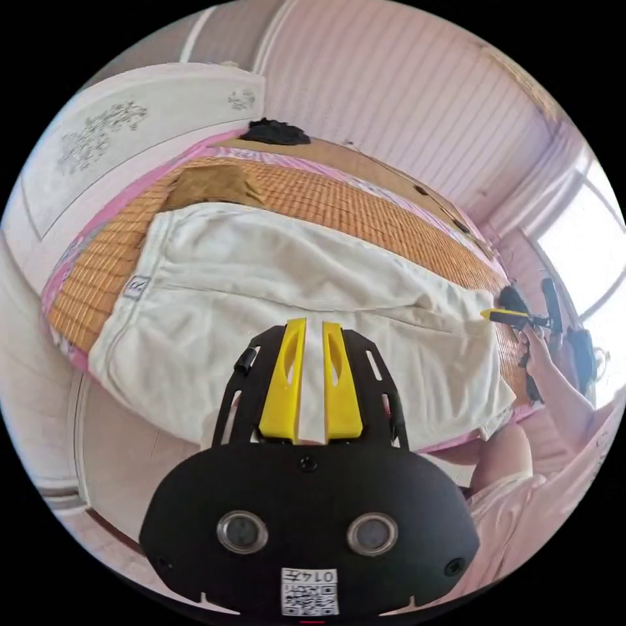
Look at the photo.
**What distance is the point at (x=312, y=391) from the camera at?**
Depth: 22.9 centimetres.

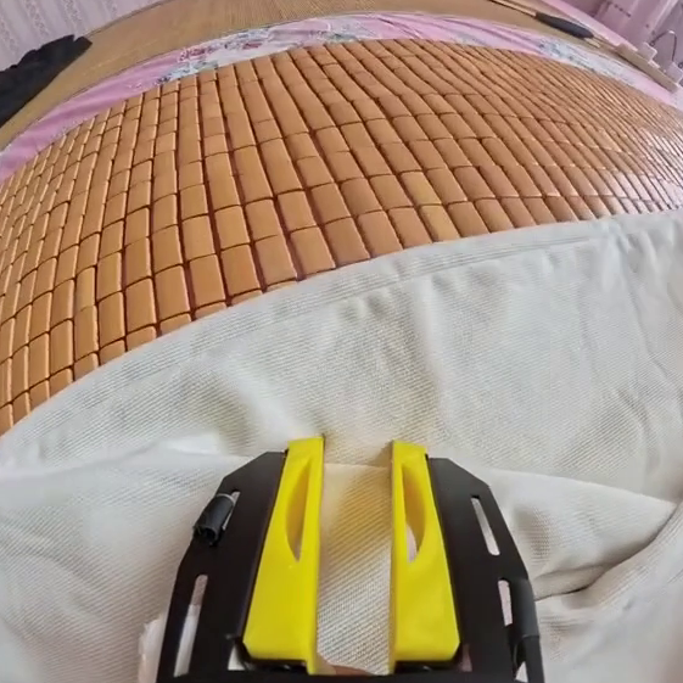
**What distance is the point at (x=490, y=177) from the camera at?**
Depth: 25.5 centimetres.

